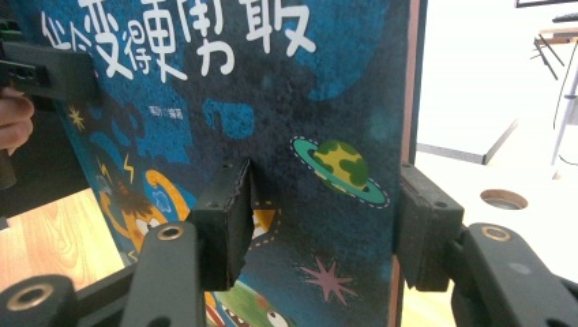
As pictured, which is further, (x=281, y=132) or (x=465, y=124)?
(x=465, y=124)

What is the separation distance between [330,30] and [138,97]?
116 mm

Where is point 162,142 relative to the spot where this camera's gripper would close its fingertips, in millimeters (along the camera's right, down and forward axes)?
(-72, -17, 36)

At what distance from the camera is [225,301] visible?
6.73 inches

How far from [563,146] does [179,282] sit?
2367mm

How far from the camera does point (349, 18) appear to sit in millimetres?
65

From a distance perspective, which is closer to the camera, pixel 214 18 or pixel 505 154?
pixel 214 18

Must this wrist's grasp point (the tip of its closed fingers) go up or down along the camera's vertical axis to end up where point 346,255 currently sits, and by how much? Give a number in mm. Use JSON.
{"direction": "down", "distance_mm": 21}

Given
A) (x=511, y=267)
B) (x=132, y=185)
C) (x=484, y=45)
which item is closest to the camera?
(x=511, y=267)

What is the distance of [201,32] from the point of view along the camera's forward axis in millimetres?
93

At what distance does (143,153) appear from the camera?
16.8 cm

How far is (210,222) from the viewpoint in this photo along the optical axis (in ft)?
0.23

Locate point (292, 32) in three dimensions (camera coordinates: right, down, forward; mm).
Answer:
(1, -33, 75)

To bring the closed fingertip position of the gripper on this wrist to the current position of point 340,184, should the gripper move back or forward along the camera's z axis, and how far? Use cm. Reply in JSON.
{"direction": "back", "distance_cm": 3.1}

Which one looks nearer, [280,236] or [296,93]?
[296,93]

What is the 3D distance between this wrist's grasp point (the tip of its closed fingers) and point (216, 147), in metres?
0.04

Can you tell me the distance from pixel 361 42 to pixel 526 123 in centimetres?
261.2

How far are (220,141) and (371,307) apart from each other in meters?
0.07

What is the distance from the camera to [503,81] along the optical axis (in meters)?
1.65

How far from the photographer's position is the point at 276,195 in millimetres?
97

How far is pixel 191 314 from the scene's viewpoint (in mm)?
46

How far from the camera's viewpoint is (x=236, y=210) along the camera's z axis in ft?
0.26

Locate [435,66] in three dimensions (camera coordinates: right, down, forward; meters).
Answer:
(0.890, -0.588, 1.784)

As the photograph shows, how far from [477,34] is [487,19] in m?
0.08

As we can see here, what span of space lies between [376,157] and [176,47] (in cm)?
7.8

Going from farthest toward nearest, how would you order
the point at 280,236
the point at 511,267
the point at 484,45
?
the point at 484,45
the point at 280,236
the point at 511,267

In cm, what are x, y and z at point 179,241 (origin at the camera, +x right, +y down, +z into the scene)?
(-2.3, 1.7, 6.3)
